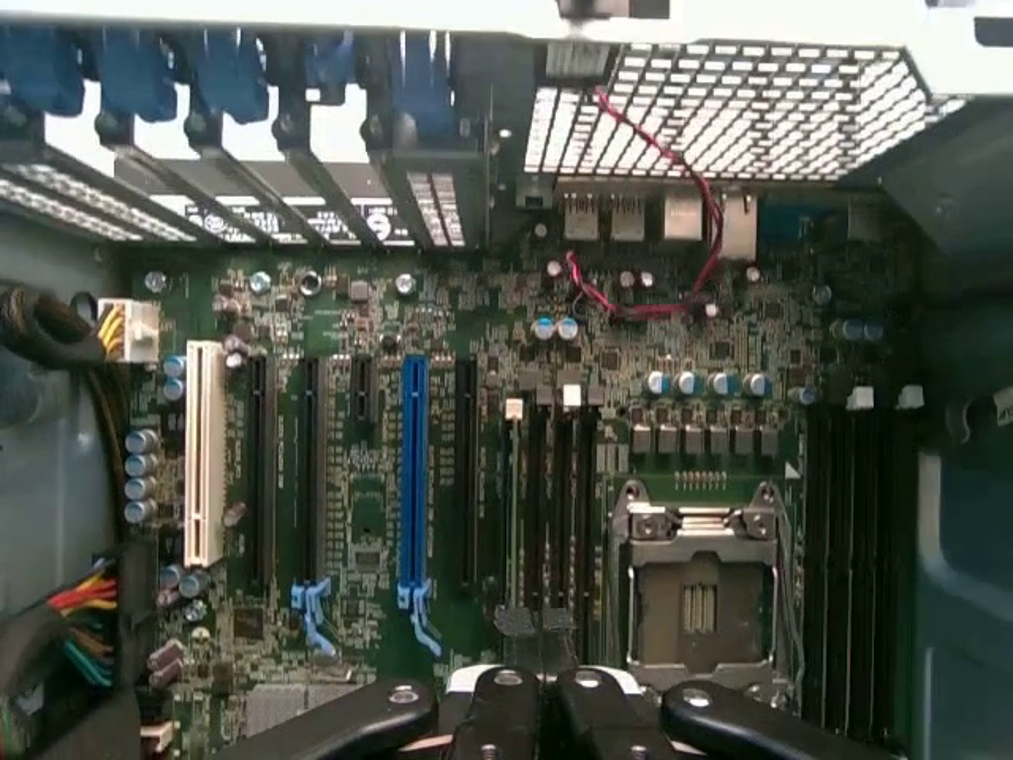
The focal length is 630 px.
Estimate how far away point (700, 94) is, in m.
0.156
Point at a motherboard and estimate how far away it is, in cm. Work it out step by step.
Location: (409, 463)
Edges: (128, 506), (805, 453)
Size in the image = √((805 − 128)² + (506 − 453)²) = 679 px
True size ≈ 27.3 cm
Distance = focal length × true size ÷ size in the image = 630 × 27.3 ÷ 679 = 25.3 cm
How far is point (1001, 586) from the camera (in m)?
0.220
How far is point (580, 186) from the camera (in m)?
0.227
